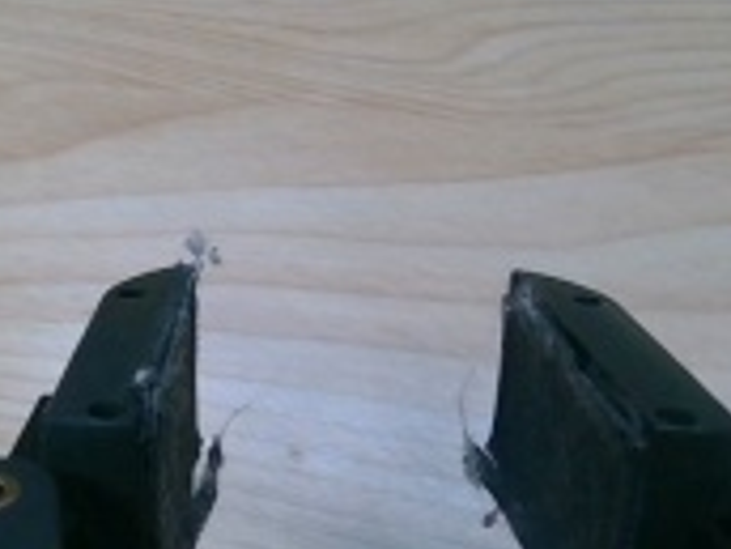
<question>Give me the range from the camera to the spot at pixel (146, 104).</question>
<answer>Estimated at 18.6 centimeters.</answer>
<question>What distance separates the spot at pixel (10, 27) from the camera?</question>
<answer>It's about 20.7 centimeters away.</answer>
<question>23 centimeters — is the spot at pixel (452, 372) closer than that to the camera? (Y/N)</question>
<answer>Y</answer>
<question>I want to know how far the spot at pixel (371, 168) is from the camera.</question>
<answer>About 16.9 centimeters from the camera.</answer>
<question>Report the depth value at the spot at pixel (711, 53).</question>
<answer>Roughly 17.8 centimeters.</answer>
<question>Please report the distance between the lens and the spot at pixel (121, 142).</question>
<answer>The depth is 18.0 centimeters.</answer>
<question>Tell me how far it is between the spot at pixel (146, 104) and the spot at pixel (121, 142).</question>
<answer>~1.1 centimeters</answer>
